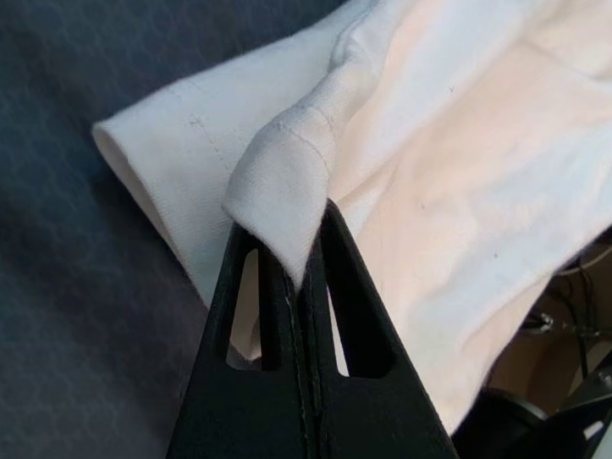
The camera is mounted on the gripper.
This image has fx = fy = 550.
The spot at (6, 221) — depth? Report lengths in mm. 111
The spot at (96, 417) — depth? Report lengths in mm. 129
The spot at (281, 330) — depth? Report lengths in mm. 91
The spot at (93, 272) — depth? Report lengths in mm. 123
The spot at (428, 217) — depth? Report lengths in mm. 201
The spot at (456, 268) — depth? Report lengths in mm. 206
